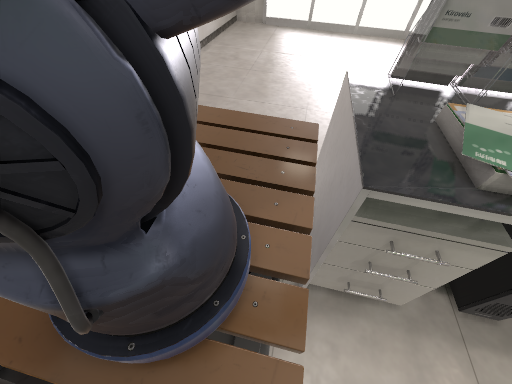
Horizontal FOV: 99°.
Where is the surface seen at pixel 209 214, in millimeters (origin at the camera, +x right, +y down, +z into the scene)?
(-37, 18, 174)

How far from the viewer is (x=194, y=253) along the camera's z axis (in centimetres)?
14.2

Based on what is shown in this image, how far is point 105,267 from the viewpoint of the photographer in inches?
4.58

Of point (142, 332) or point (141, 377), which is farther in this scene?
point (141, 377)

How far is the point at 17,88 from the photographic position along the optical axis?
50 mm

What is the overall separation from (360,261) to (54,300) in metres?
0.848

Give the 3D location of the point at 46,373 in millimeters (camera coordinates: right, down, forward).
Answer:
(-182, 158, 190)

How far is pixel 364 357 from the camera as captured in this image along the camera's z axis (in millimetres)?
890

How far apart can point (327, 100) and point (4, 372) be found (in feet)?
8.684

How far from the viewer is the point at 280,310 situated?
230 millimetres

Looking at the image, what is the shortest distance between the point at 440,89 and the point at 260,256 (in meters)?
1.006

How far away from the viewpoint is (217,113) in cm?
48.5

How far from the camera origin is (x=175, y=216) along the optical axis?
0.139 meters

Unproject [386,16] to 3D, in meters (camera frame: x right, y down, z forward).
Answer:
(2.389, -3.212, 3.994)

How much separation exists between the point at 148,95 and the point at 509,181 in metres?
0.677

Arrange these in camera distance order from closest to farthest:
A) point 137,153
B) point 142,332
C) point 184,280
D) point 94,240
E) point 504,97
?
point 137,153
point 94,240
point 184,280
point 142,332
point 504,97

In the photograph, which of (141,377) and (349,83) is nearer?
(141,377)

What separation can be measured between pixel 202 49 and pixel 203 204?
12.619ft

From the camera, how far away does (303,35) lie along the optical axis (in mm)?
4013

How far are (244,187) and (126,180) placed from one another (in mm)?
267

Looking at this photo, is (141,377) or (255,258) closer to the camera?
(141,377)

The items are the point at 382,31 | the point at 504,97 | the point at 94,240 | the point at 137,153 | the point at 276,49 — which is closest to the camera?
the point at 137,153

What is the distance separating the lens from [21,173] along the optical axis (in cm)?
6.4
